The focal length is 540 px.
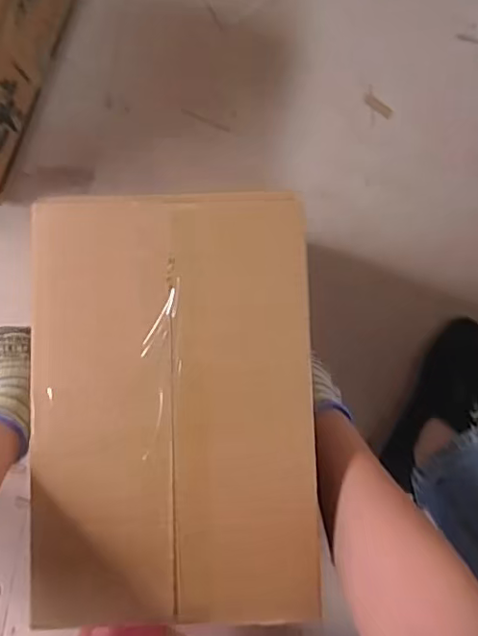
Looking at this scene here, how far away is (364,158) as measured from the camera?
736mm

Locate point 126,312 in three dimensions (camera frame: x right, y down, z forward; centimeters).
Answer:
(-8.1, -0.6, 38.4)

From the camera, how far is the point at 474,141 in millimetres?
744

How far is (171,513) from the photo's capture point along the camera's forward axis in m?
0.398

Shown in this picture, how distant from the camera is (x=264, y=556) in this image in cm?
40.9

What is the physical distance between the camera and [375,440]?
730 mm

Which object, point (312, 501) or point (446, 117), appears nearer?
point (312, 501)

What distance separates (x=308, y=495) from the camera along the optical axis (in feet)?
1.336

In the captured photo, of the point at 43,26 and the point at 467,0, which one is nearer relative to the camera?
the point at 43,26

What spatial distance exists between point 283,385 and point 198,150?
0.396 metres

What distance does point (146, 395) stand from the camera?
1.279 feet

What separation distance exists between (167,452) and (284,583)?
0.121 metres

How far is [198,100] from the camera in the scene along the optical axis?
2.192 ft

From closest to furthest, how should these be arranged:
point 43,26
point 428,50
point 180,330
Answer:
point 180,330 < point 43,26 < point 428,50

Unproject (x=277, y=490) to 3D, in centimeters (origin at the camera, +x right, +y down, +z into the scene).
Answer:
(2.6, 11.8, 40.8)

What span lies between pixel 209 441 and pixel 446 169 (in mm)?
557

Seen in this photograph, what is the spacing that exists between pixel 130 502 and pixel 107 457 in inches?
1.36

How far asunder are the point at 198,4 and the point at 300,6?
0.471 ft

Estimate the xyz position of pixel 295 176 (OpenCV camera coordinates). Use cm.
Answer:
(7.8, -19.8, 72.0)

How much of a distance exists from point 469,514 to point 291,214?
1.158 ft

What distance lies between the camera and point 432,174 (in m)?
0.751

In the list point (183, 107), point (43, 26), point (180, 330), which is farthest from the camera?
point (183, 107)

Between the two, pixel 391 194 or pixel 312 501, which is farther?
pixel 391 194
